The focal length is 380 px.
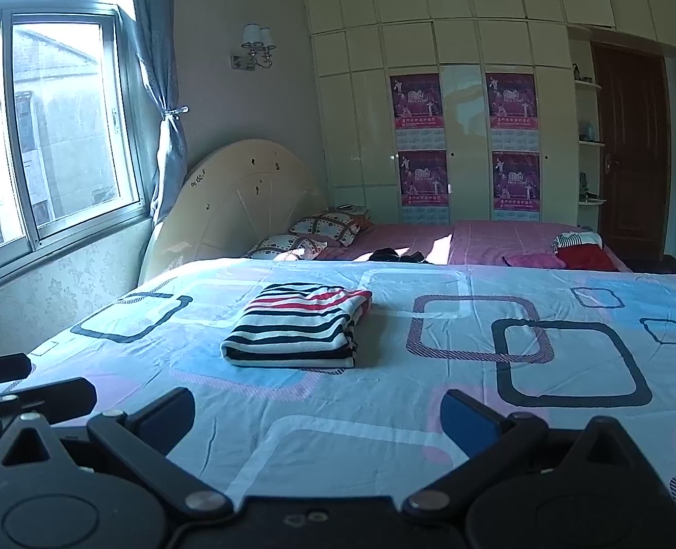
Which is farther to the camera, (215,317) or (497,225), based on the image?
(497,225)

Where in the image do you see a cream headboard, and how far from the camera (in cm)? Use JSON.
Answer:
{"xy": [232, 202], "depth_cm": 191.5}

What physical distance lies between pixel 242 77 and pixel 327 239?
1.14 metres

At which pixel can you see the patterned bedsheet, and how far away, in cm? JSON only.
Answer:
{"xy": [431, 406], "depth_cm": 49.4}

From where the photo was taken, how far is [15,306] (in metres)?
0.90

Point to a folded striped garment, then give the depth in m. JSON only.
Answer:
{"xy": [297, 324], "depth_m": 0.664}

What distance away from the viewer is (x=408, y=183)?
10.136ft

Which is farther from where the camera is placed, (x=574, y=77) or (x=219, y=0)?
(x=574, y=77)

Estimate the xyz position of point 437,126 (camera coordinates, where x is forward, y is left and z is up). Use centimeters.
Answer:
(282.8, -79.7, 119.7)

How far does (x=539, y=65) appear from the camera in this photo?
2350mm

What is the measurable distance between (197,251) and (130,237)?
1.112 ft

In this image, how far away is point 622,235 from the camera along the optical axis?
297.9 cm

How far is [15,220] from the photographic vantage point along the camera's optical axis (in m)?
0.94

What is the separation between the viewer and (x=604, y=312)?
2.178 feet

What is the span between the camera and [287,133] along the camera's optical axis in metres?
2.57

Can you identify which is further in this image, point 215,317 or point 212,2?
point 212,2

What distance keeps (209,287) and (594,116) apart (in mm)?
3527

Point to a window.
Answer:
(23, 151)

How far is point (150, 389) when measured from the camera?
57.6 cm

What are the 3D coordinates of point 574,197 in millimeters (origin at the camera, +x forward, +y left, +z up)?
(2670, -1952, 674)

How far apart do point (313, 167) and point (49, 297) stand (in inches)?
91.15
